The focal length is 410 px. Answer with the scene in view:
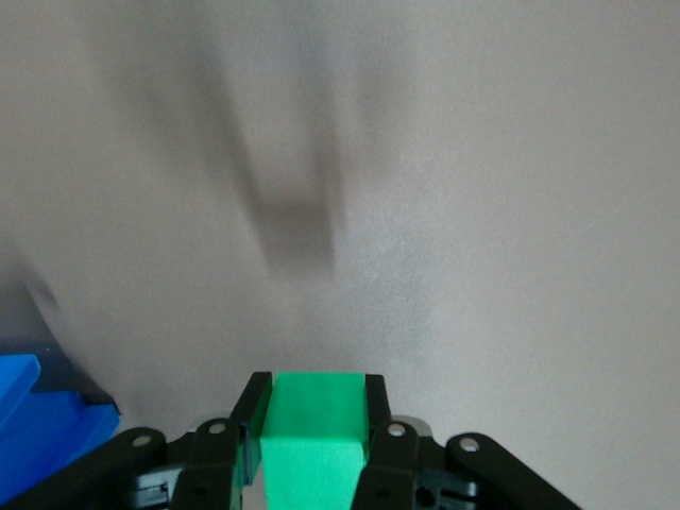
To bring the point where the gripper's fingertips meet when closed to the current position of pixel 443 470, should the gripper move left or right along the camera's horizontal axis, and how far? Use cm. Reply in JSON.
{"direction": "right", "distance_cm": 3.7}

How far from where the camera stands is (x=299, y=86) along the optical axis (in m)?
0.199

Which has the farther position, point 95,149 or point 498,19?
point 95,149

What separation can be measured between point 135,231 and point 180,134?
6.4cm

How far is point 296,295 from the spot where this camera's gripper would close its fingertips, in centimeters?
9.6

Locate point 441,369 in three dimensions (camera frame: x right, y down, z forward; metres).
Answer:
(0.064, 0.072, 0.269)

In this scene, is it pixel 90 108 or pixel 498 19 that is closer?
pixel 498 19

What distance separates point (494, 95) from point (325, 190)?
0.313 ft

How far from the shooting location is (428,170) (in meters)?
0.213

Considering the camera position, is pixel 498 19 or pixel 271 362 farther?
pixel 271 362

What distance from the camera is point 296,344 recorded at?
265 millimetres

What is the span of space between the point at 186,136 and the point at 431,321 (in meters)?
0.175

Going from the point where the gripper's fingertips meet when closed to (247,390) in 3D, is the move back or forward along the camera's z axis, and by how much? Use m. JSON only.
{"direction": "back", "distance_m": 0.019}

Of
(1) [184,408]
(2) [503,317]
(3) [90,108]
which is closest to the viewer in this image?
(3) [90,108]

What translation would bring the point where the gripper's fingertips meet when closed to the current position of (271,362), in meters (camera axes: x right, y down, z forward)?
(-0.037, 0.006, 0.107)

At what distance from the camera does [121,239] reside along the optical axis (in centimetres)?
23.7

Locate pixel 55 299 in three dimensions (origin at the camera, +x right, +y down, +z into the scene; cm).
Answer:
(-18.0, 2.5, 25.6)

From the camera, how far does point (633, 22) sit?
0.600 ft

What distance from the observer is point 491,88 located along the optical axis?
195 mm

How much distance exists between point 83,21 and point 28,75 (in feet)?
0.135

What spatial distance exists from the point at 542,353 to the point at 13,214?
1.075ft

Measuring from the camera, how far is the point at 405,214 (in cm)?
22.4

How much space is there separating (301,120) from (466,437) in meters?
0.161

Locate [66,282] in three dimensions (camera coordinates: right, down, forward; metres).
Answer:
(-0.170, 0.014, 0.251)

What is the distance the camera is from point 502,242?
0.751 feet

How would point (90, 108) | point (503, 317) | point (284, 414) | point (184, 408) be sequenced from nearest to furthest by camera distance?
point (284, 414), point (90, 108), point (503, 317), point (184, 408)

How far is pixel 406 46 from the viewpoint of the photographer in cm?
18.9
